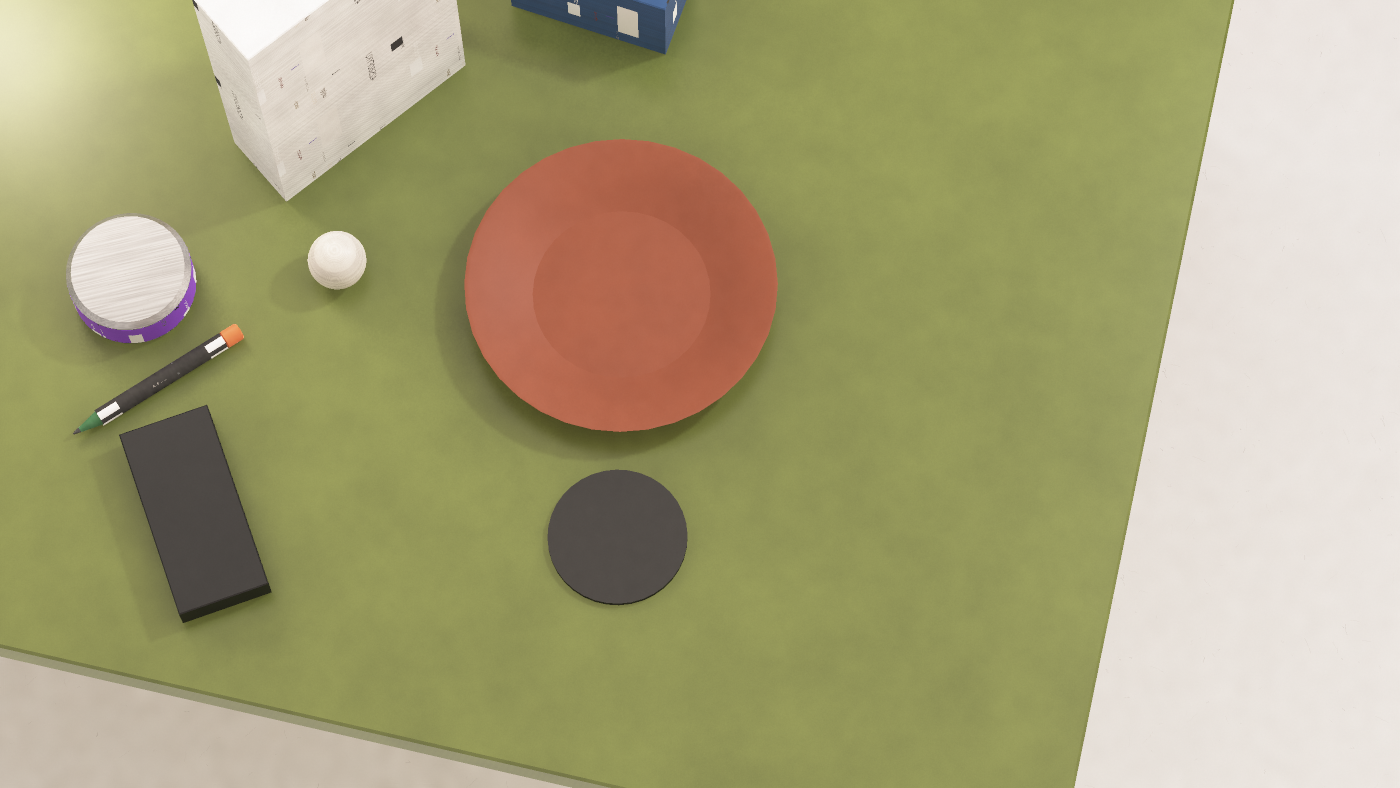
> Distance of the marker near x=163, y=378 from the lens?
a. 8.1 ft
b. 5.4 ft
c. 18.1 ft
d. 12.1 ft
a.
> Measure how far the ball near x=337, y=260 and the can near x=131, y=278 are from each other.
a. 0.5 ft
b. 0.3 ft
a.
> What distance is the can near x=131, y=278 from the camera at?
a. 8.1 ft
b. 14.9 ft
a.
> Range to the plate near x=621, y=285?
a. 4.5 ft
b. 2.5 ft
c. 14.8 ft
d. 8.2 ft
d.
